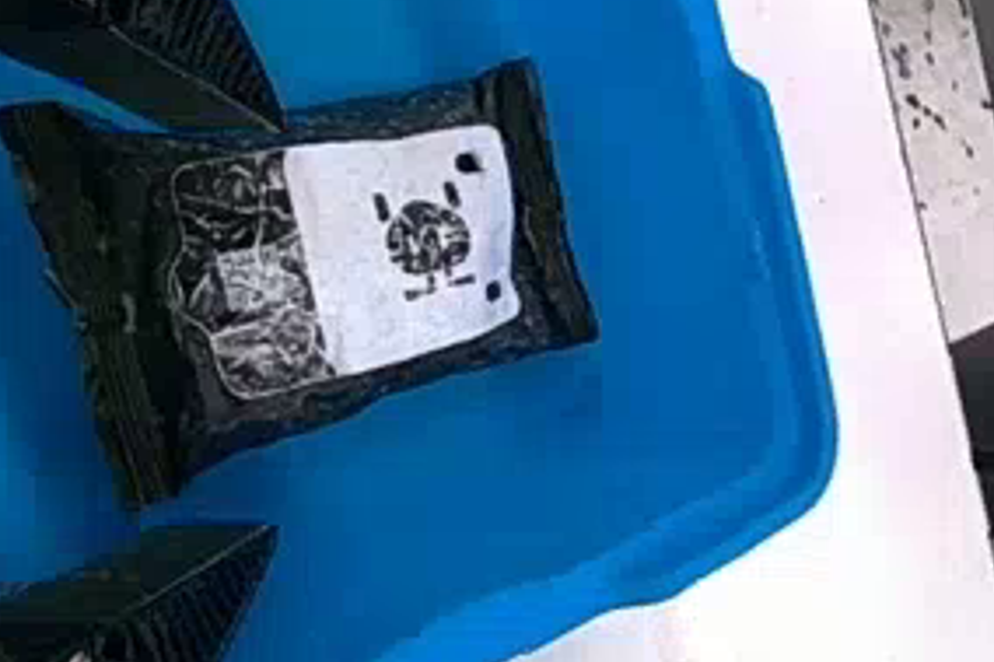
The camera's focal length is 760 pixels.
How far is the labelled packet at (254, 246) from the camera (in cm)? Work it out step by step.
Actual size ~ 13.1 cm
Endpoints: (72, 307), (547, 149)
Apparent size = sqrt((547 - 72)**2 + (307 - 149)**2) = 501 px
Distance from the camera = focal length * actual size / apparent size = 760 * 13.1 / 501 = 19.9 cm
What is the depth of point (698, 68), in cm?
20.6
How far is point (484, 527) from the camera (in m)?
0.20
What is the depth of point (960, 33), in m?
1.78
